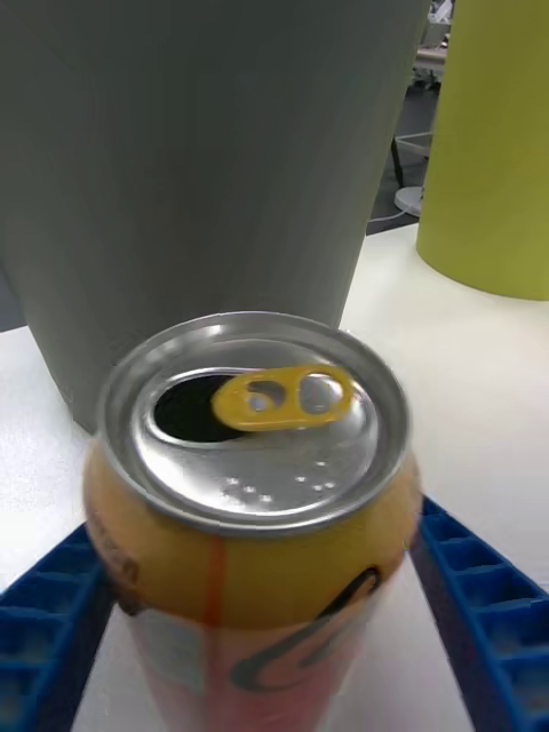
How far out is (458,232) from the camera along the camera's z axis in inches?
14.54

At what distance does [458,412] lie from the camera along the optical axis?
26.2 cm

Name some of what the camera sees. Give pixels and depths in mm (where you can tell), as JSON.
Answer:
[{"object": "gray bin", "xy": [205, 148], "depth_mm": 124}, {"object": "green bin", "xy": [493, 148], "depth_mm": 315}, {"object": "can", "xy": [253, 458]}]

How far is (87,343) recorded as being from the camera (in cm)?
18.0

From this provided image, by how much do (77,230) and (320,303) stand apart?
10.0 cm

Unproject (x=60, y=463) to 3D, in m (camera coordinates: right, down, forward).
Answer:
(-0.104, 0.047, 0.220)

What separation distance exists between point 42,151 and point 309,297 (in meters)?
0.105

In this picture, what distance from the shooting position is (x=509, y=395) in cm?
27.7

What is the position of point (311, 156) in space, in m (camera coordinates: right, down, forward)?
(0.012, -0.066, 0.139)

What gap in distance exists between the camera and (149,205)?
5.25 inches

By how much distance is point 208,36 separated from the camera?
4.17 inches

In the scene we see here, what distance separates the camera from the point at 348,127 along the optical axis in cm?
14.1

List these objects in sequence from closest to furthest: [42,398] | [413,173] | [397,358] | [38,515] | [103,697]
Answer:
[103,697] < [38,515] < [42,398] < [397,358] < [413,173]

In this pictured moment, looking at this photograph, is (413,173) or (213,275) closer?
(213,275)

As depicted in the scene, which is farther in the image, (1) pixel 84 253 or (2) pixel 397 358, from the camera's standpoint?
(2) pixel 397 358

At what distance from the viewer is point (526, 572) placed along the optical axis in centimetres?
18.4

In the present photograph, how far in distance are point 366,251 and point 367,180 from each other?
27.5 centimetres

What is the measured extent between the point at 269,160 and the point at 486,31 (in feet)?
0.840
